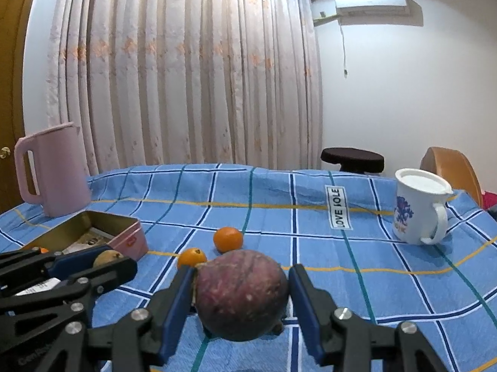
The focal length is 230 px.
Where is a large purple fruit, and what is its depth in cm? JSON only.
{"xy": [241, 299], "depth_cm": 9.5}
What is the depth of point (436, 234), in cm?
23.1
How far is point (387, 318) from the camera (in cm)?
17.2
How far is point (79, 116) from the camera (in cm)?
83.6
